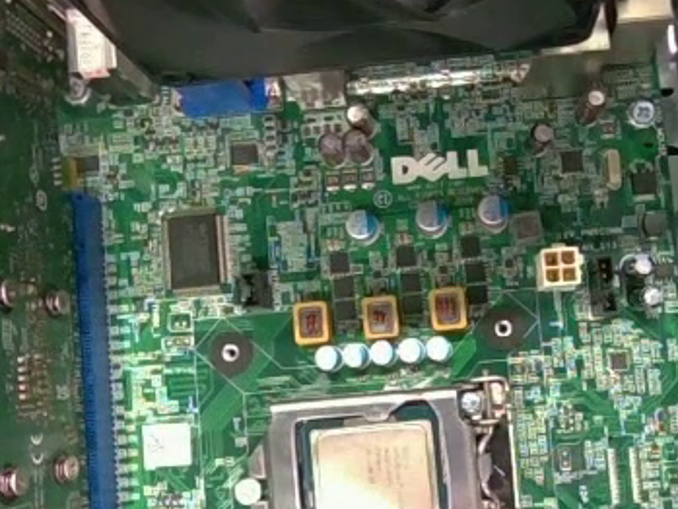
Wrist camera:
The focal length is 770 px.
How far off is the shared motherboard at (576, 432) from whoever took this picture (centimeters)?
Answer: Approx. 19.9 centimeters.
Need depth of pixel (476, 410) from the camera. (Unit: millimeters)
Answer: Approx. 202 millimeters.
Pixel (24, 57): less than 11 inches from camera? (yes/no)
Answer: Yes.
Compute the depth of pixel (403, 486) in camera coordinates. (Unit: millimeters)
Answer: Approx. 197 millimeters.
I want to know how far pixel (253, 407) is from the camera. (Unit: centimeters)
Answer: Approx. 21.2 centimeters.
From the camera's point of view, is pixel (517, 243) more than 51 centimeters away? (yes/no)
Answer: No.
